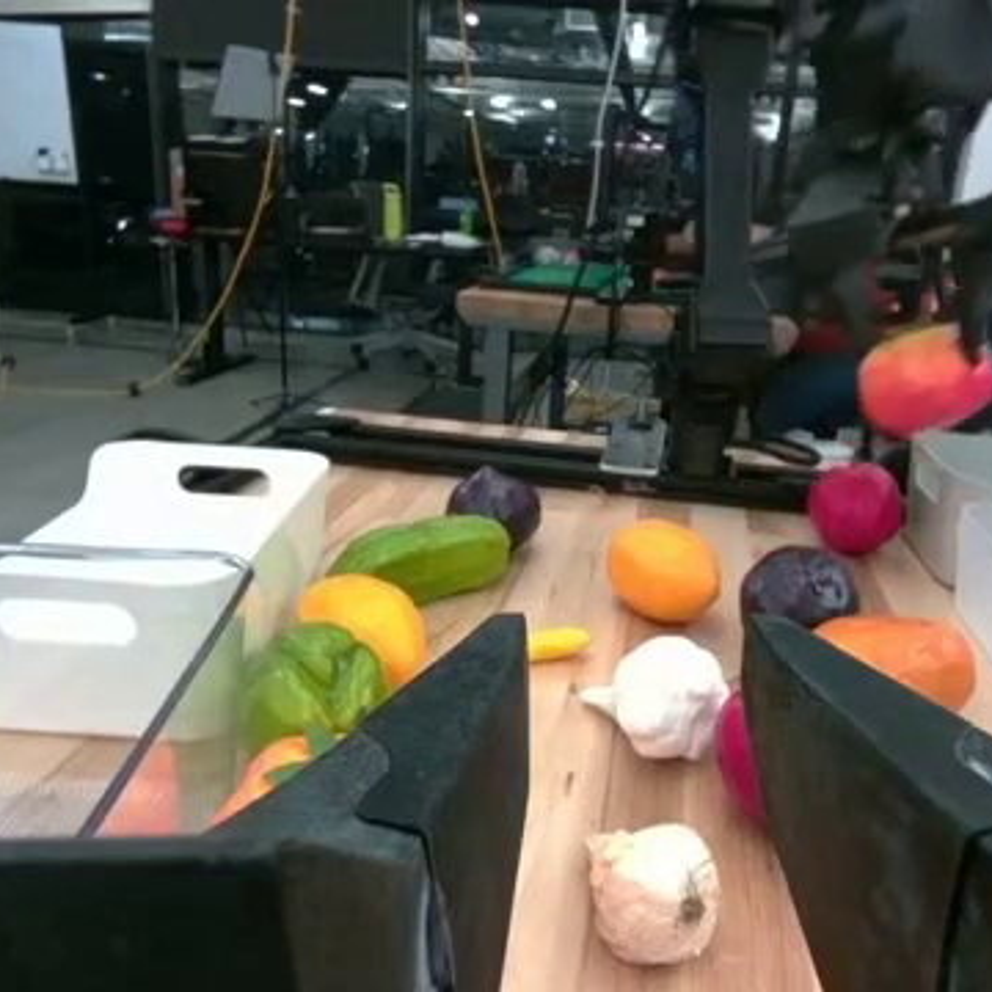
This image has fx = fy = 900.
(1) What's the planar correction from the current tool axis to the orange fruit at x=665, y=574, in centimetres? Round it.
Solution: 5 centimetres right, then 16 centimetres down
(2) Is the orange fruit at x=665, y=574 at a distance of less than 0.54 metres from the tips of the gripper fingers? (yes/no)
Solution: yes
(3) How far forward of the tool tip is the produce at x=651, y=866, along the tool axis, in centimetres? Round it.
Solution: roughly 14 centimetres
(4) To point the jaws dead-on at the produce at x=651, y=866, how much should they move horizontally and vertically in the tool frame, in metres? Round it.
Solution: 0.02 metres right, then 0.16 metres down
